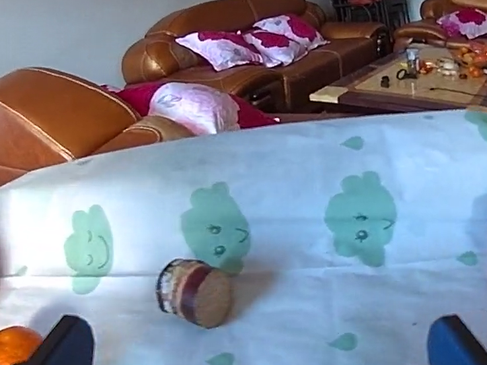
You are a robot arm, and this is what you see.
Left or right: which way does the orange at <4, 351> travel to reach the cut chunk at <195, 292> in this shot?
right
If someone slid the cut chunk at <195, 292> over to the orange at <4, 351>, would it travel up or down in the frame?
down
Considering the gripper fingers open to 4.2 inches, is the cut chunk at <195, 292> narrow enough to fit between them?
yes
